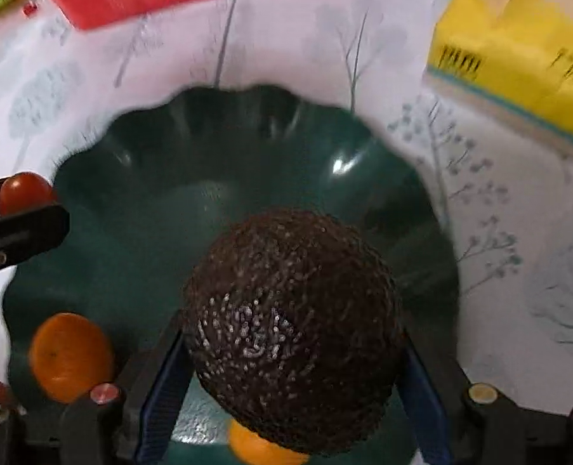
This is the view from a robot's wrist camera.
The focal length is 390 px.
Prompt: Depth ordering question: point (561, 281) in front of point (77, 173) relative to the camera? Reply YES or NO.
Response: YES

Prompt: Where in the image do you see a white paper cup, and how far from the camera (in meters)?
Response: can't see any white paper cup

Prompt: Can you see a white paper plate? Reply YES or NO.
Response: NO

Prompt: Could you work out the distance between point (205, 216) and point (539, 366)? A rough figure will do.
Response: 0.19 m

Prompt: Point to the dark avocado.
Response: (294, 331)

